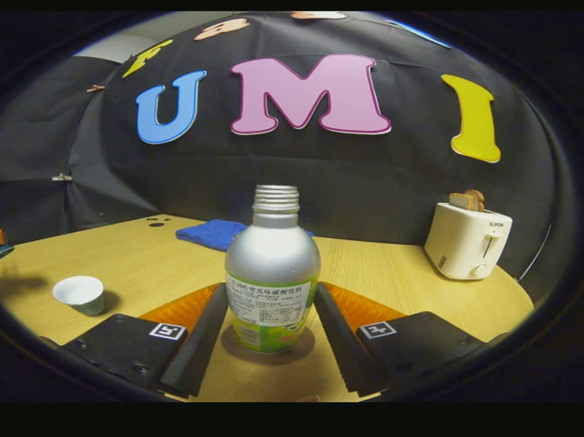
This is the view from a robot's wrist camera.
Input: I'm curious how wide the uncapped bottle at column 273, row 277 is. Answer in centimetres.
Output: 5.9 centimetres
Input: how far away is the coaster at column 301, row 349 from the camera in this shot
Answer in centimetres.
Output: The camera is 14.8 centimetres from the coaster at column 301, row 349.
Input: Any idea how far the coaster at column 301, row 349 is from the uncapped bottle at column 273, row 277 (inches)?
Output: The distance is about 4.7 inches.
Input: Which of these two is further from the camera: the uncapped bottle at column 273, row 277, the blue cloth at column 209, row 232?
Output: It would be the blue cloth.
